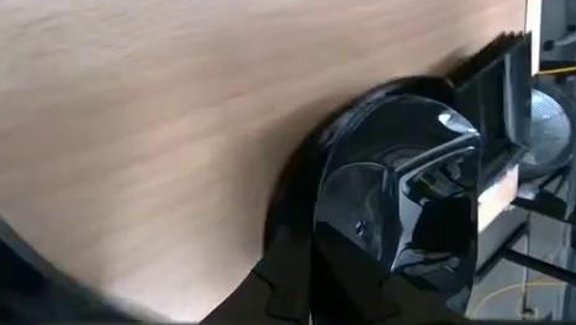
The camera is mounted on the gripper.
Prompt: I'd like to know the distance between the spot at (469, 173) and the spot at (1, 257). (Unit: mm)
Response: Straight line: 142 millimetres.

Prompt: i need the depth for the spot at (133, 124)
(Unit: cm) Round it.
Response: 10 centimetres from the camera.

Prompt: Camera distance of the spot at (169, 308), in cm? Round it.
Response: 12 centimetres, roughly.

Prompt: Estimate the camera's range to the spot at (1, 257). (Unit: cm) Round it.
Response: That's 8 centimetres.

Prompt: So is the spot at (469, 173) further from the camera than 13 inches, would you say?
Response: no

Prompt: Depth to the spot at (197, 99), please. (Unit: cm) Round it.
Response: Around 11 centimetres.

